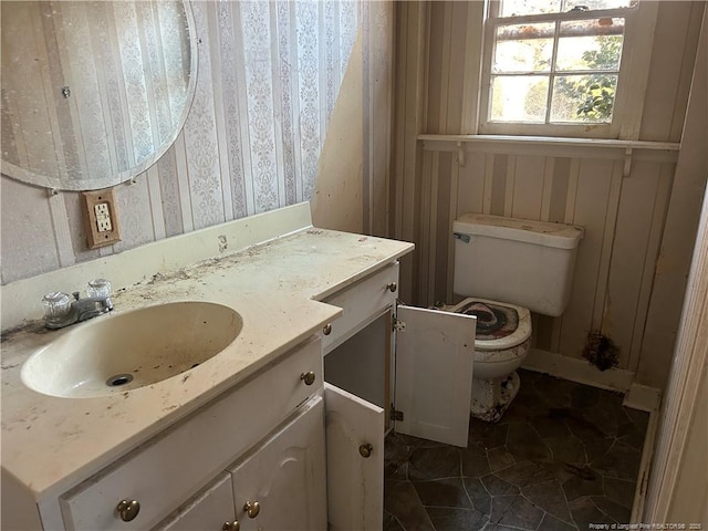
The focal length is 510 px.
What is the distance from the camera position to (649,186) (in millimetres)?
2037

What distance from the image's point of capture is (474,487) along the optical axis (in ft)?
5.77

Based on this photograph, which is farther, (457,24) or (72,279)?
(457,24)

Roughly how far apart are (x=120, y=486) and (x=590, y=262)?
206cm

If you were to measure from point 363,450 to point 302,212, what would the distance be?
3.05 feet

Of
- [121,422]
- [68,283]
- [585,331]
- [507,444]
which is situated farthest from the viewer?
[585,331]

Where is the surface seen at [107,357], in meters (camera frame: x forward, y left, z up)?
(1.16, 0.56, -0.21)

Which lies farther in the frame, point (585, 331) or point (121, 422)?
point (585, 331)

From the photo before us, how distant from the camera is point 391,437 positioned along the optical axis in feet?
6.58

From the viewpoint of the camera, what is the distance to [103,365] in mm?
1146

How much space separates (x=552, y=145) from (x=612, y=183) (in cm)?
29

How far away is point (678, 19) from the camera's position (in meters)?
1.85

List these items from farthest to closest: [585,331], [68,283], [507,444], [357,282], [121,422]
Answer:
[585,331], [507,444], [357,282], [68,283], [121,422]

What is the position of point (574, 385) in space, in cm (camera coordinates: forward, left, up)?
(237, -103, -56)

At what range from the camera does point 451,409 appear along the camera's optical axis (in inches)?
73.5

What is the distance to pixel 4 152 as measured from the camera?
1.05 meters

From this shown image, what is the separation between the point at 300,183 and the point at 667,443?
137cm

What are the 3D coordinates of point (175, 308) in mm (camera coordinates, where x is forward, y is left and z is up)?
(1224, 430, -102)

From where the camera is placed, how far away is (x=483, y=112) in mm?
2334

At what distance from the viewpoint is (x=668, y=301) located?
2051 millimetres

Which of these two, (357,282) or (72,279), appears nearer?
(72,279)

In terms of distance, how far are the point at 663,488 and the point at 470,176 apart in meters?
1.71

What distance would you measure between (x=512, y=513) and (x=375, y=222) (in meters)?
1.33
